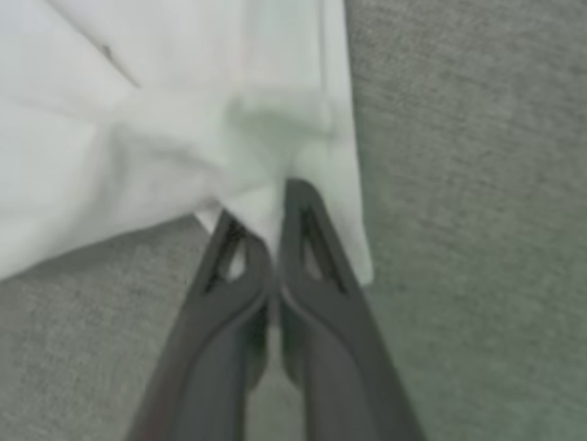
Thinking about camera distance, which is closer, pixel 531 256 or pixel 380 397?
pixel 380 397

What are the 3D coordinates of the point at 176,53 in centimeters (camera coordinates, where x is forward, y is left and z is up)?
(10.8, 2.1, 2.9)

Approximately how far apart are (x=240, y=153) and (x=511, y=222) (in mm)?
51

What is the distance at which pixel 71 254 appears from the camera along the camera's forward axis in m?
0.13

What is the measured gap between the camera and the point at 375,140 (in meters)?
0.12

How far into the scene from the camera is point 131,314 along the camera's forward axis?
0.408ft

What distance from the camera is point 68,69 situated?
110 millimetres

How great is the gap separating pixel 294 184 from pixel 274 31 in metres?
0.03

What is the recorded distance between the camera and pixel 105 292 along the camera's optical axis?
12.5cm

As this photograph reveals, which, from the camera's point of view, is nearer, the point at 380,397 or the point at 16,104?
the point at 380,397

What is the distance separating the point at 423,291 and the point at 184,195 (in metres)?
0.05

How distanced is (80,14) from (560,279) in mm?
99

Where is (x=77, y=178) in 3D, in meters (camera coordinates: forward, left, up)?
(0.110, 0.039, 0.008)

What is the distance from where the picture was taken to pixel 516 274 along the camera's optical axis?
11.6 centimetres

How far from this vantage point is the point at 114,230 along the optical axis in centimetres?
11.6

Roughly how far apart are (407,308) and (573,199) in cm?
3.6

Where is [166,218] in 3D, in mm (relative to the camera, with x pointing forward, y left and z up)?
(117, 24, 1)

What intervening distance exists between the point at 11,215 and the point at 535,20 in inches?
4.05

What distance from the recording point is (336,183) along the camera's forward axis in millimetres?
112

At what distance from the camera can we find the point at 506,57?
0.11 m
